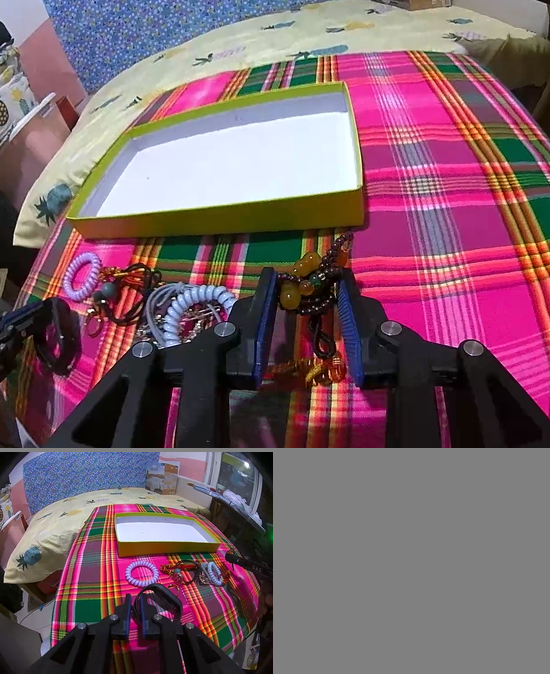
Given the plaid cloth at x=463, y=221 and the point at x=244, y=233, return the one farther from the camera. Answer: the point at x=244, y=233
Given the empty yellow-green box at x=217, y=221 and the point at x=494, y=13, return the one farther from the camera. Answer: the point at x=494, y=13
Given the point at x=275, y=219 and the point at x=347, y=161, return the one farther from the camera. Answer: the point at x=347, y=161
